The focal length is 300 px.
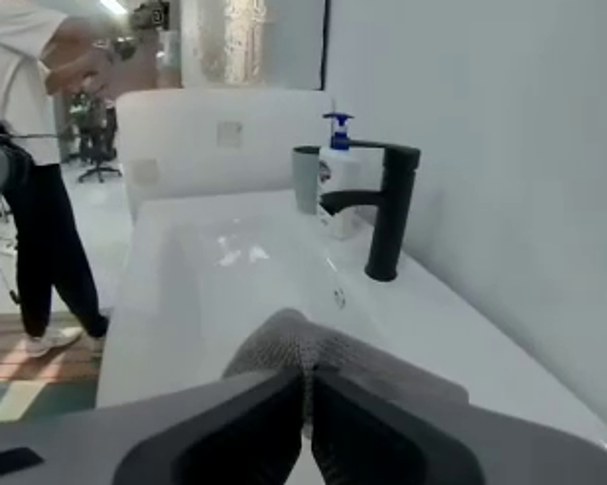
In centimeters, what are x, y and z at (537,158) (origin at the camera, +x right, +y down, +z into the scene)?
(25.0, -8.5, 25.8)

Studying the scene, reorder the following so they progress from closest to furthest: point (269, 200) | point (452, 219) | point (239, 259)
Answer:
point (452, 219) < point (239, 259) < point (269, 200)

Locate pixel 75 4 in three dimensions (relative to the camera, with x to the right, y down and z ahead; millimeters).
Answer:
(-3470, -3461, 2994)

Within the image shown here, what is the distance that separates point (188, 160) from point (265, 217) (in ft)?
0.793

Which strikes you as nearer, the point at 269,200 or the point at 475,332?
the point at 475,332

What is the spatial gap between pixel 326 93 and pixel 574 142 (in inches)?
23.06

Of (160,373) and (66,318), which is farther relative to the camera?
(66,318)

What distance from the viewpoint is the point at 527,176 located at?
27.4 cm

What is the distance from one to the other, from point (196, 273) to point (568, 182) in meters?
0.571

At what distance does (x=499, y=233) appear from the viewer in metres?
0.319

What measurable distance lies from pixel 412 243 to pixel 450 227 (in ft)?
0.291

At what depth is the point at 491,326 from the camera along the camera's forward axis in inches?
12.29

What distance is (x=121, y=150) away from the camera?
0.594 metres

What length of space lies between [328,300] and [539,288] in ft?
0.919

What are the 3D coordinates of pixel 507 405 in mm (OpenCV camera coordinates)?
(187, 156, 228)

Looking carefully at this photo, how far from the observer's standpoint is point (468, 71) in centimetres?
31.9

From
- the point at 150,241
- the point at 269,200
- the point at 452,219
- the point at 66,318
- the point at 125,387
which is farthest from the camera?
the point at 66,318

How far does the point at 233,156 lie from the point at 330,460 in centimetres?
66.3

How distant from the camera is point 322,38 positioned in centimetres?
68.0

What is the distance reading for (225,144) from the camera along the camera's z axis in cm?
65.8

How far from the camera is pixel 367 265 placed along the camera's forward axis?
419mm

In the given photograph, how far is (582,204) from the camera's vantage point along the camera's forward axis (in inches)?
8.63
